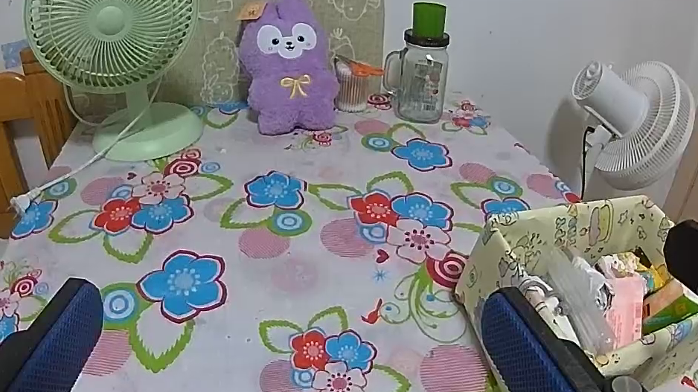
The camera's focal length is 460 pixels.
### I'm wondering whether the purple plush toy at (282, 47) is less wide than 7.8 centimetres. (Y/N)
N

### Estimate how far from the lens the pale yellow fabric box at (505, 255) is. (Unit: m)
about 0.301 metres

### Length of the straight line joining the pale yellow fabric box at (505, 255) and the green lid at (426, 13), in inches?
about 18.1 inches

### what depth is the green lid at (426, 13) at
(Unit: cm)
about 65.7 centimetres

